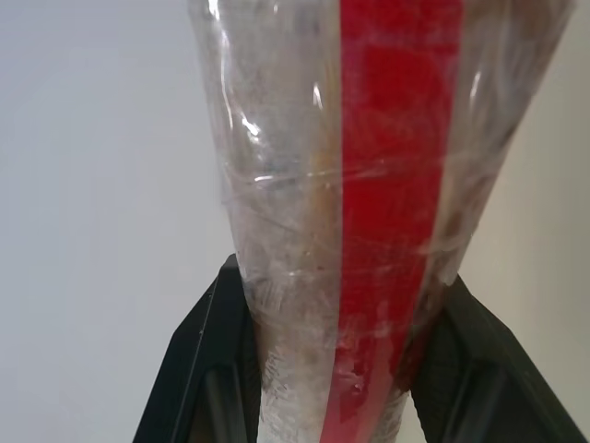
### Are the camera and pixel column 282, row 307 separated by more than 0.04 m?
Yes

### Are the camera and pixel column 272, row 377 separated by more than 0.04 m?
Yes

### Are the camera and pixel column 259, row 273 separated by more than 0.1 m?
No

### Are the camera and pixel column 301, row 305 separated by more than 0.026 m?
Yes

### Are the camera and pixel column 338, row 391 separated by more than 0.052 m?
Yes

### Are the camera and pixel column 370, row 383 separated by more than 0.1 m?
No

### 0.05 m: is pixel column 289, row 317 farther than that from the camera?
Yes

